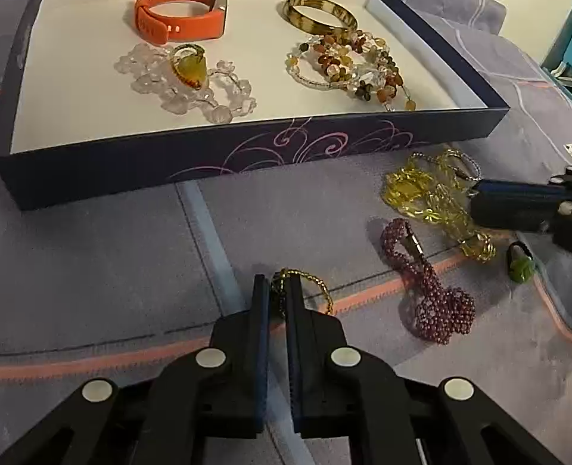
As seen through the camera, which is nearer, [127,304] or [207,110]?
[127,304]

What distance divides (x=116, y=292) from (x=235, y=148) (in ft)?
0.236

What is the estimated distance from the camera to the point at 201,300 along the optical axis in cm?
12.5

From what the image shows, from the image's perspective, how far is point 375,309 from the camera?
0.142 meters

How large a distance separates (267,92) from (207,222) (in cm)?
9.1

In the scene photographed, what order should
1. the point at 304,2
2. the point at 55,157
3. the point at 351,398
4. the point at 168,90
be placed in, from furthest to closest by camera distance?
1. the point at 304,2
2. the point at 168,90
3. the point at 55,157
4. the point at 351,398

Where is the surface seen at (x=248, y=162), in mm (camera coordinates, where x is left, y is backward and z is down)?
(16, -154, -30)

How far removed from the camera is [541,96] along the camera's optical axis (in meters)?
0.339

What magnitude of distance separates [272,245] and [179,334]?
5.1cm

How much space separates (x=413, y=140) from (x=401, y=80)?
0.055m

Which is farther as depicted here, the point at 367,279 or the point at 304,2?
the point at 304,2

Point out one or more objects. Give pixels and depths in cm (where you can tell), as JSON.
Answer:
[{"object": "white floor", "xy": [86, 98], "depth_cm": 15.4}, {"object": "coiled purple bead bracelet", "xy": [432, 292]}, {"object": "amber pendant", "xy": [190, 70], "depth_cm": 16.0}, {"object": "small green-stone ring", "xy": [521, 266]}, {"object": "brown-and-gold bangle", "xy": [319, 12]}, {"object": "orange rubber watch band", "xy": [179, 12]}]

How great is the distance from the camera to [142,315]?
0.116 metres

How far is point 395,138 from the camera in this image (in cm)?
18.5

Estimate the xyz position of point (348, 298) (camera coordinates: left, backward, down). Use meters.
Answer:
(-0.025, -0.142, 0.026)

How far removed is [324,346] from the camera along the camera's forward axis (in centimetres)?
9.1

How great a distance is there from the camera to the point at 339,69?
0.690 feet

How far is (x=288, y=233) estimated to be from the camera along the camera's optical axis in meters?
0.150
